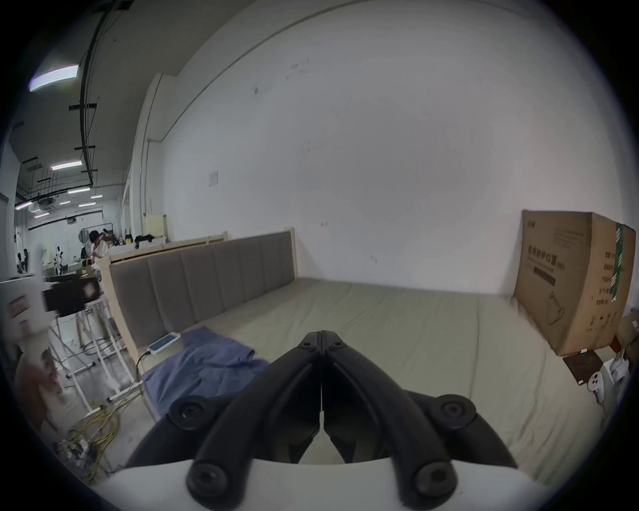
Operator: For this image, determine the depth of the spot at 371,412. Answer in centimeters.
Robot: 4.8
Operator: What's the z-distance of the spot at 202,171 from the camera (centimeters)?
Robot: 194.3
Operator: From the camera, how far is the spot at 435,317 (centimeters)?
Robot: 68.3
Operator: How far does the spot at 371,412 sit from the spot at 435,317 (centimeters)?
Robot: 82.4
Operator: How far is the spot at 449,184 from me, looking through this camera (centimeters)?
Robot: 83.0
Operator: the spot at 197,316 further than 100 cm from cam
Yes or no?
Robot: no
Operator: When you look at this photo, can you tell me which of the two, the spot at 473,306 or the spot at 204,343, is positioned farther away from the camera that took it?
Robot: spot at 473,306
